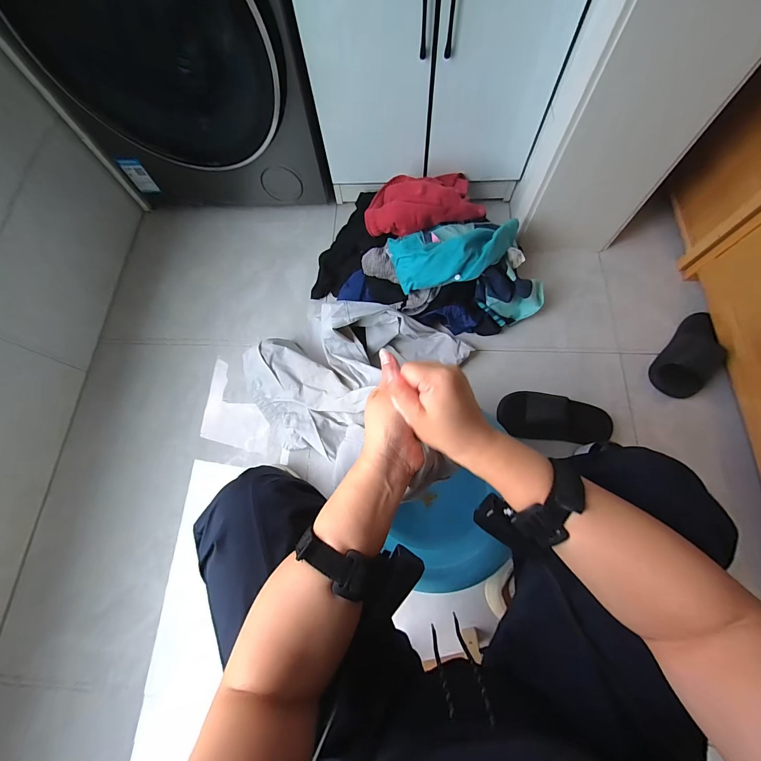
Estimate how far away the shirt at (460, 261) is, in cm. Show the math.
Edges: (390, 259), (518, 230)
Physical size across the view ≈ 30.8 cm
Size in pixels = √((518 - 390)² + (259 - 230)²) = 131 px
Focal length ≈ 330 px
Depth = focal length × physical size / size in pixels = 330 × 30.8 / 131 = 77.6 cm
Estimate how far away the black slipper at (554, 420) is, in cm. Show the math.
Edges: (496, 412), (613, 423)
Physical size across the view ≈ 28.2 cm
Size in pixels = √((613 - 496)² + (423 - 412)²) = 118 px
Depth = focal length × physical size / size in pixels = 330 × 28.2 / 118 = 78.9 cm
